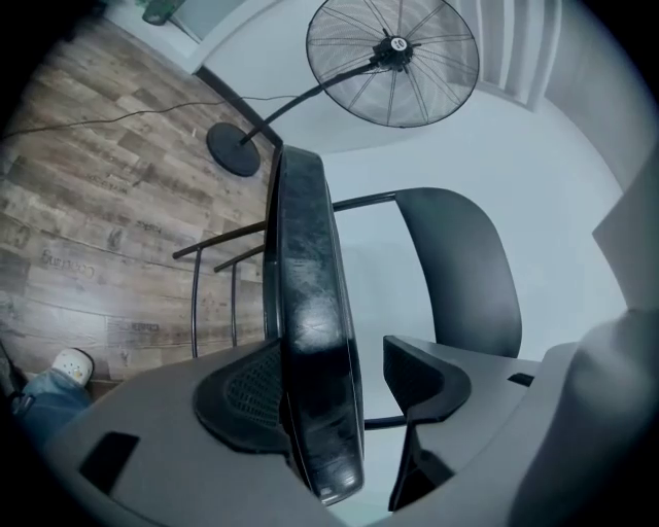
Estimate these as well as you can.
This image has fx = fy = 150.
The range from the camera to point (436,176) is 563 mm.
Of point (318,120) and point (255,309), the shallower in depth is point (255,309).
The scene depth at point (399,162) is 653 mm.
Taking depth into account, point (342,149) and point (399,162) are 377 mm apart.
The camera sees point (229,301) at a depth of 635 mm.
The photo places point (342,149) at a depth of 830 mm.
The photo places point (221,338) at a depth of 554 mm.
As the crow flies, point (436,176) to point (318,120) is 1063 mm.
